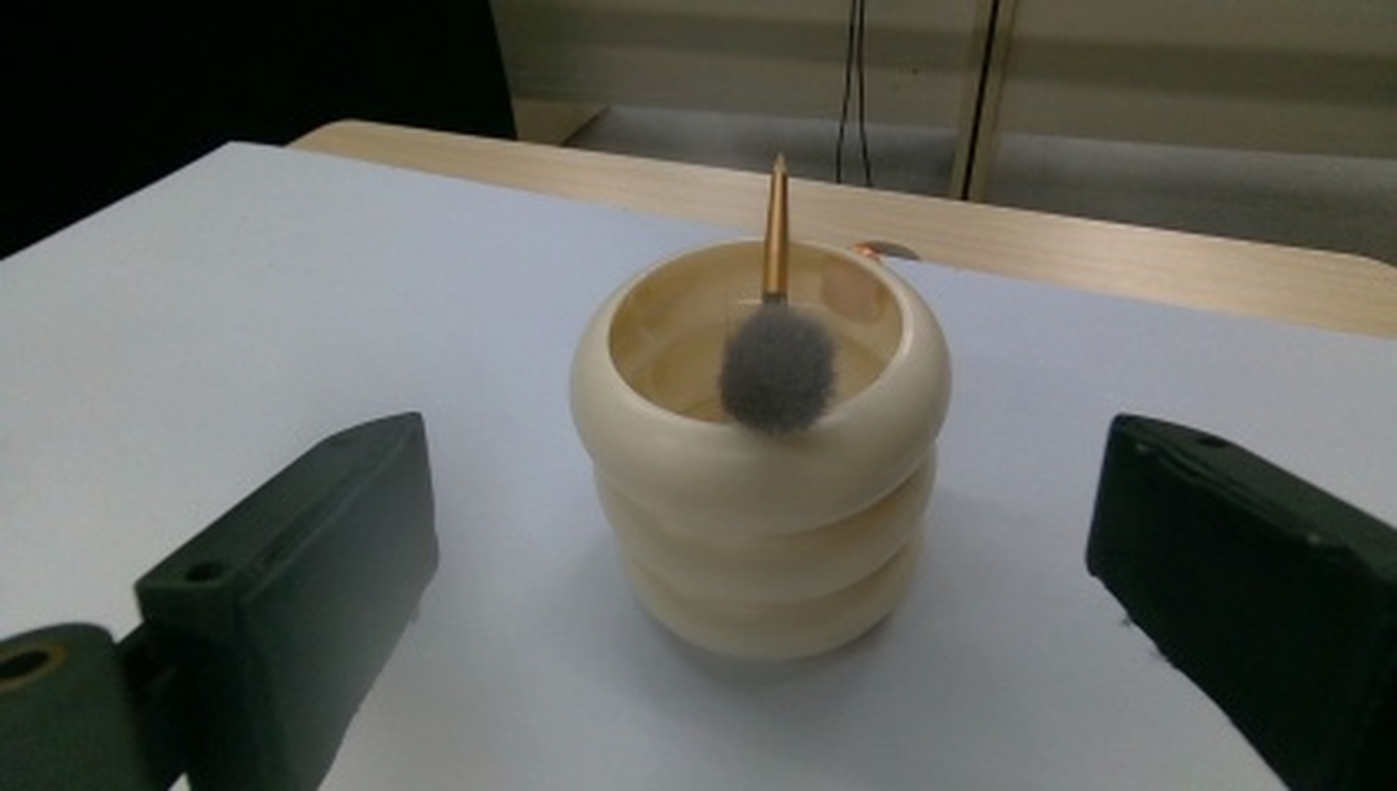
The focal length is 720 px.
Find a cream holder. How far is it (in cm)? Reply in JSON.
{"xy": [762, 522], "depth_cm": 17.0}
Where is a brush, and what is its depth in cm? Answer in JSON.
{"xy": [779, 354], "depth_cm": 14.0}
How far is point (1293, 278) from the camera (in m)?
0.362
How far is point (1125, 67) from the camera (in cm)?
122.1
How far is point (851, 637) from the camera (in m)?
0.216
